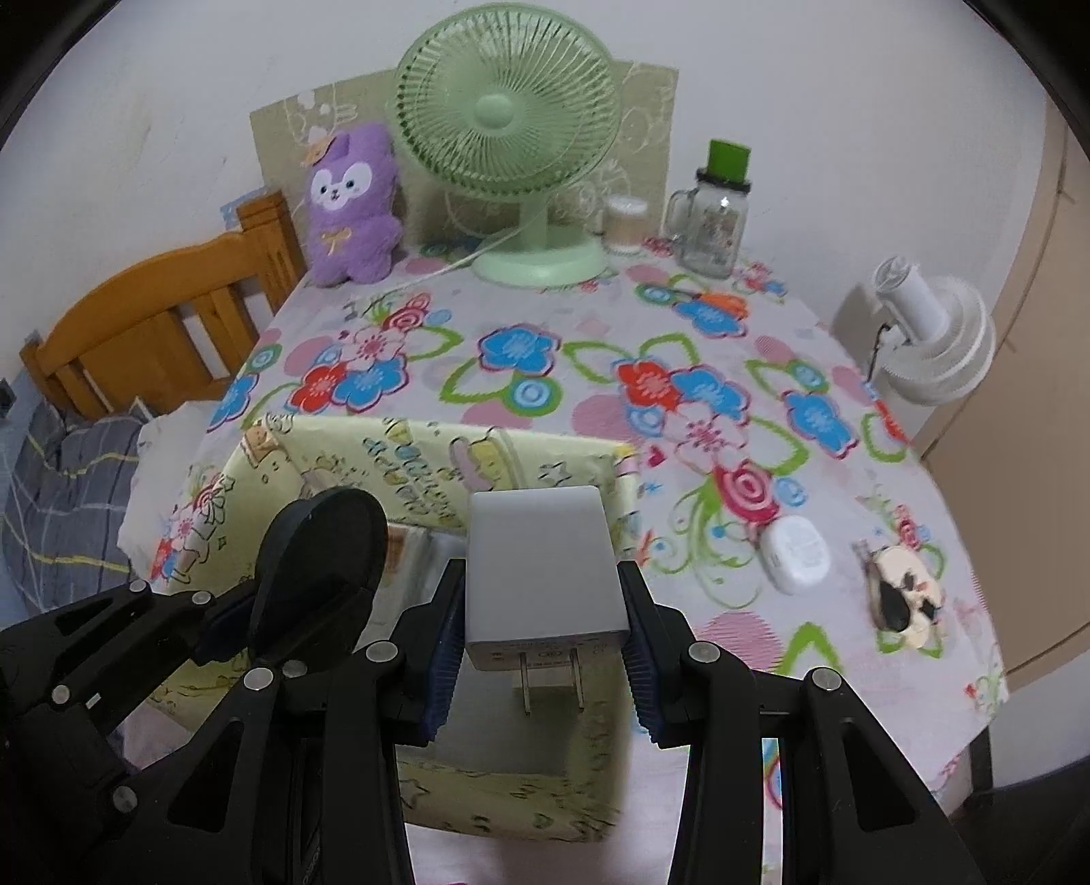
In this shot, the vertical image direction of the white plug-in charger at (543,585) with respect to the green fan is down.
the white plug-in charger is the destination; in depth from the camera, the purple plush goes closer
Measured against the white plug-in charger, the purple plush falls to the left in the image.
